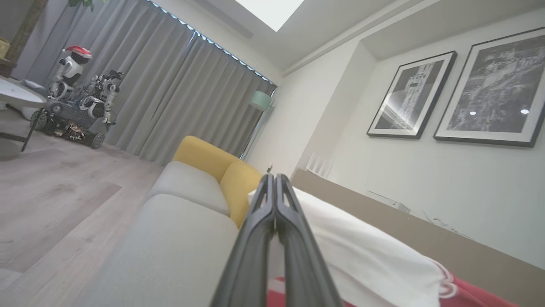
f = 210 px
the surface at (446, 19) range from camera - 4.3 ft
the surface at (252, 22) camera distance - 9.2 ft
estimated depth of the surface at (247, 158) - 10.5 ft
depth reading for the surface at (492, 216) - 2.6 ft
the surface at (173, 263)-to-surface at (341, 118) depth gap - 4.0 ft
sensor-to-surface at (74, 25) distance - 8.4 ft
